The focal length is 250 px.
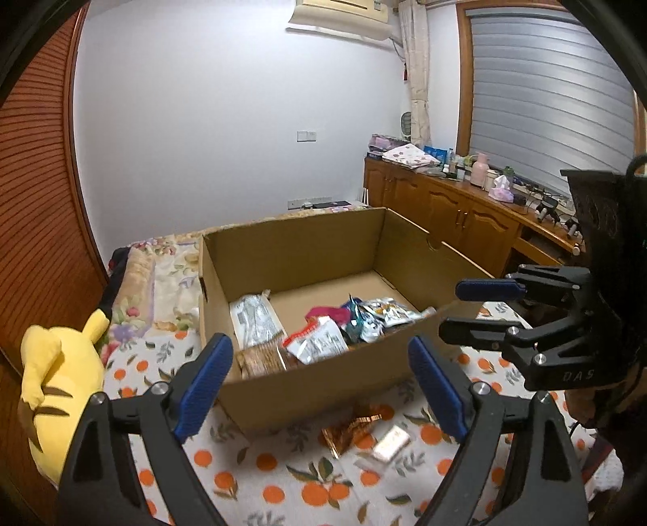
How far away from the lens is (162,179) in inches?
60.76

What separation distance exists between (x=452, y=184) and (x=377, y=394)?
1577 millimetres

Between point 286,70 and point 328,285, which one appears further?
point 286,70

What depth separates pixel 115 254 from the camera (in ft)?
2.762

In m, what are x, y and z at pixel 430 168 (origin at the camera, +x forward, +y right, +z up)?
(1.589, 0.792, 0.728)

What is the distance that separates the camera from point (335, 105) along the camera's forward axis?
1.797 meters

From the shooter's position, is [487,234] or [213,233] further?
[487,234]

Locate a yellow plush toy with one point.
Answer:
(61, 389)

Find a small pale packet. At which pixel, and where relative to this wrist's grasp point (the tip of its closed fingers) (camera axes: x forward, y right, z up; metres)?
(392,443), offset (0.057, 0.068, -0.132)

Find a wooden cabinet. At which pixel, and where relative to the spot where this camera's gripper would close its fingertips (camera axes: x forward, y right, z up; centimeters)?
(465, 215), offset (120.3, 89.1, 36.8)

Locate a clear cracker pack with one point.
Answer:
[259,328]

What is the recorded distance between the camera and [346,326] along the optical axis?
0.982ft

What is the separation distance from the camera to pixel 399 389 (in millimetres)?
260

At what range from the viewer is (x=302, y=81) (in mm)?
1580

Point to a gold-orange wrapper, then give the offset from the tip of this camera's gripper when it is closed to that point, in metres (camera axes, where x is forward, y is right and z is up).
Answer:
(352, 429), offset (0.072, 0.030, -0.120)

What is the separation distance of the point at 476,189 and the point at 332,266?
4.869 ft

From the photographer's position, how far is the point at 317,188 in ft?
7.121

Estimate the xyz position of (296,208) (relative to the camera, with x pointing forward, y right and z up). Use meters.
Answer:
(2.180, -0.230, 0.543)

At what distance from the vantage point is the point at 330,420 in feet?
0.748

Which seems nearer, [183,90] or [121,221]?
[183,90]

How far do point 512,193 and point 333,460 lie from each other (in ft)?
5.588

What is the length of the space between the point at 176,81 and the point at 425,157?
1991 millimetres

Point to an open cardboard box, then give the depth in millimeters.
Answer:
(307, 389), 175 millimeters
